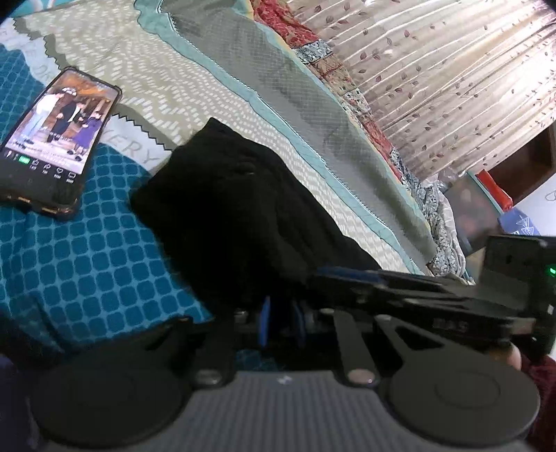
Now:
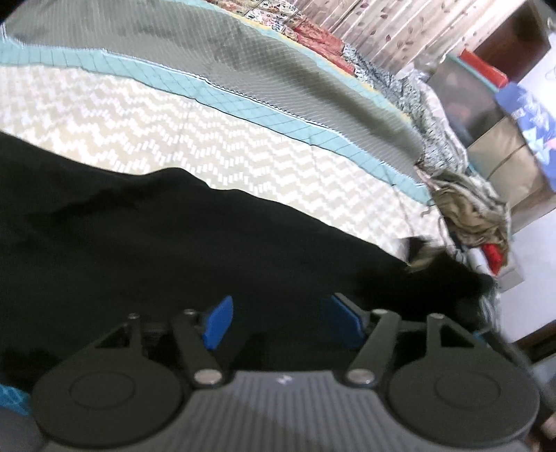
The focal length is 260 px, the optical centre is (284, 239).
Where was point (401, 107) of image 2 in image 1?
[424, 214]
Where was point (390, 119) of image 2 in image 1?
[420, 226]
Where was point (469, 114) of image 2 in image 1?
[474, 228]
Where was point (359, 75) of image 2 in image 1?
[403, 183]
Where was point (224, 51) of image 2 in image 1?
[332, 138]
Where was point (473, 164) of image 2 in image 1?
[468, 272]
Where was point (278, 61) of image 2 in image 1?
[364, 161]
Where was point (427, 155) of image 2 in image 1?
[437, 258]
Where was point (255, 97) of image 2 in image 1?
[350, 188]
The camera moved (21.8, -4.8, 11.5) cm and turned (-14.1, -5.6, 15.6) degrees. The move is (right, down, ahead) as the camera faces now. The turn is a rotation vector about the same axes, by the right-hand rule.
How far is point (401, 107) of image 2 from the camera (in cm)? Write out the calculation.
Same point in image 1: (424, 214)
Lens distortion: too large to triangulate
Depth by eye ≈ 86.6 cm
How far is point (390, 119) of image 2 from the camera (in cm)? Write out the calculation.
Same point in image 1: (420, 226)
Lens distortion: too large to triangulate
Depth by eye ≈ 64.4 cm
